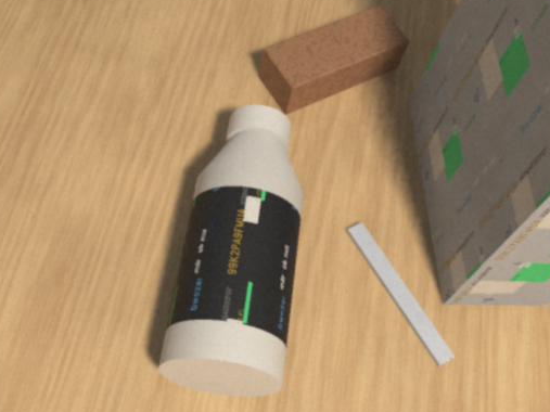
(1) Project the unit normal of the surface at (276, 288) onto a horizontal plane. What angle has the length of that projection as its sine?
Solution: 40 deg
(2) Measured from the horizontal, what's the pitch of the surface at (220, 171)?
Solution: 36 deg
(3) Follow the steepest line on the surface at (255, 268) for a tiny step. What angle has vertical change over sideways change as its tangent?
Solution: 14 deg
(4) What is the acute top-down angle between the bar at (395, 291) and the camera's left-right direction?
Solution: 59 deg
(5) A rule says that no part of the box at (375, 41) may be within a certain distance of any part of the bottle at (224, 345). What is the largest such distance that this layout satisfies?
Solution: 2.6 cm
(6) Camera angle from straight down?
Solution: 30 deg
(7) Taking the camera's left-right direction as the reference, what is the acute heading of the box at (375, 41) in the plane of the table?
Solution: 31 deg
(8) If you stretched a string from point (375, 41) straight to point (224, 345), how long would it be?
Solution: 19.7 cm
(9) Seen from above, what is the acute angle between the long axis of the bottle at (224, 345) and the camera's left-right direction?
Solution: 83 deg
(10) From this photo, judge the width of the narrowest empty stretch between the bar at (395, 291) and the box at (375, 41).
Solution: 7.3 cm
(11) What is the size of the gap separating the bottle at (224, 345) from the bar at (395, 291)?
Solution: 3.1 cm
